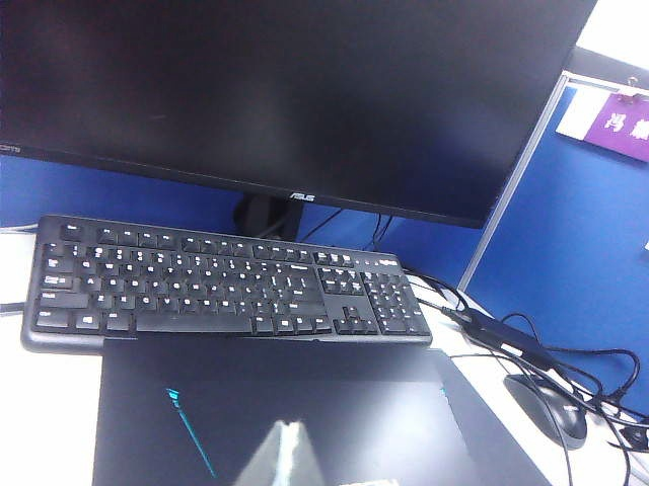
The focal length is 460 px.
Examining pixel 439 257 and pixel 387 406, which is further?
pixel 439 257

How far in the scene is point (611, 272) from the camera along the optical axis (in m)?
0.727

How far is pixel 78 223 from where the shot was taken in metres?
0.460

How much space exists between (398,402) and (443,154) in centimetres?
31.1

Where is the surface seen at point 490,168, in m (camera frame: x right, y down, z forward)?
(0.213, -0.103, 0.625)

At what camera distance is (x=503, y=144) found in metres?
0.610

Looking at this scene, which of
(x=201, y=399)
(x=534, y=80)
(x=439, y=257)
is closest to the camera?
(x=201, y=399)

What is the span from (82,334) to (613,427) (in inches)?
22.28

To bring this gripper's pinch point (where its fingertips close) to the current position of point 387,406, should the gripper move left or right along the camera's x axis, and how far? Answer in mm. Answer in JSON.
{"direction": "right", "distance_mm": 58}

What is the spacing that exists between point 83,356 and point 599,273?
2.403ft

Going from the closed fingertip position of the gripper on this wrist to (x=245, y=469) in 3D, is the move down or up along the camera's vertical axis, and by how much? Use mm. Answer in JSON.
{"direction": "down", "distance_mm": 114}

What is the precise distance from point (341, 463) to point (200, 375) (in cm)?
13.1

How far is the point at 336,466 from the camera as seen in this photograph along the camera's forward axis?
13.30 inches

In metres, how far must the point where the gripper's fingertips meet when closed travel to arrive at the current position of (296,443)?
0.272

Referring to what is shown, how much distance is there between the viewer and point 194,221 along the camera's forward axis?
620mm

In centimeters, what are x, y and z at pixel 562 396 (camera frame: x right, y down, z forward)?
(25.9, 17.2, 52.3)

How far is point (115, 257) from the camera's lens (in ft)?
1.475

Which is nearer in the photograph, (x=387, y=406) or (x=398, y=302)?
(x=387, y=406)

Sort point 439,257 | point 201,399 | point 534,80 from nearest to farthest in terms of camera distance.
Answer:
point 201,399, point 534,80, point 439,257

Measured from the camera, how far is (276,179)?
502mm

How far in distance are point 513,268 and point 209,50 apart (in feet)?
2.270

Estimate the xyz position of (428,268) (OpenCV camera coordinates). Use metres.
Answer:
(0.189, 0.049, 0.912)

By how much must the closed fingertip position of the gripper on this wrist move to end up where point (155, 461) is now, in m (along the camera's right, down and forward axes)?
(-0.104, 0.101, 0.201)

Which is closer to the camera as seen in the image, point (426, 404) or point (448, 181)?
point (426, 404)

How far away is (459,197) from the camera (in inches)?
24.79

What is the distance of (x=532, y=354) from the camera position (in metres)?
0.642

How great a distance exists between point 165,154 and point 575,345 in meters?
0.699
